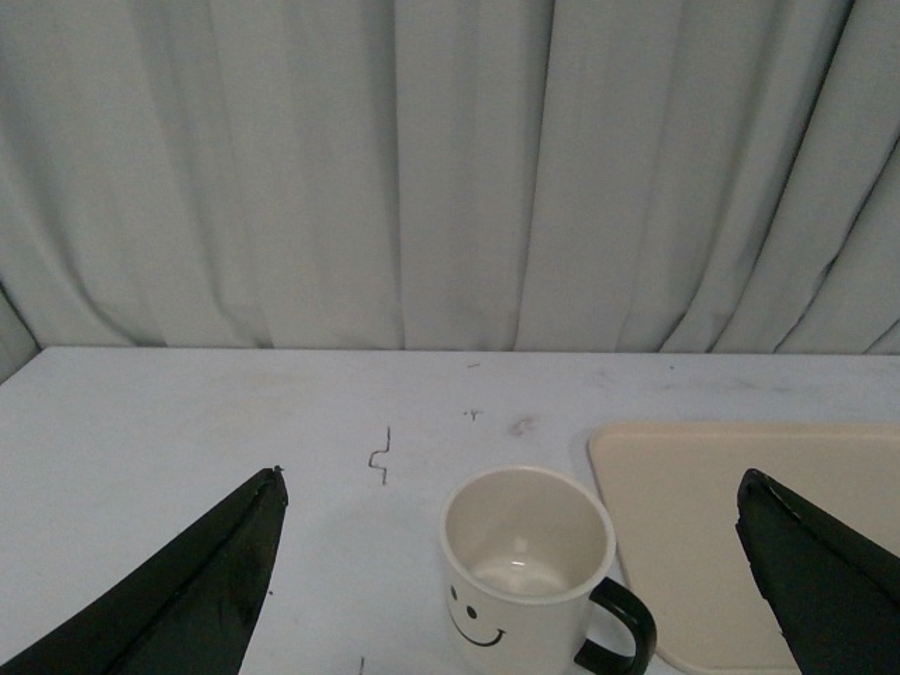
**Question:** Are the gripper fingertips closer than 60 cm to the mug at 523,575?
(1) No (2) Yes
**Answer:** (2) Yes

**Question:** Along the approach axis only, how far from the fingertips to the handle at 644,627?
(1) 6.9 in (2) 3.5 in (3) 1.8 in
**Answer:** (2) 3.5 in

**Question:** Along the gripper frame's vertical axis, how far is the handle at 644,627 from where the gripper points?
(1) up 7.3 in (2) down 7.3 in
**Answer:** (2) down 7.3 in

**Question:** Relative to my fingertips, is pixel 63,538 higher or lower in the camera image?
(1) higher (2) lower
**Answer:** (2) lower

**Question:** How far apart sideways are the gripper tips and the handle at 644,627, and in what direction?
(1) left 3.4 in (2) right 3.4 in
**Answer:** (2) right 3.4 in

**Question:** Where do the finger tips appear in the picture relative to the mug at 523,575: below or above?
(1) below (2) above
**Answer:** (2) above

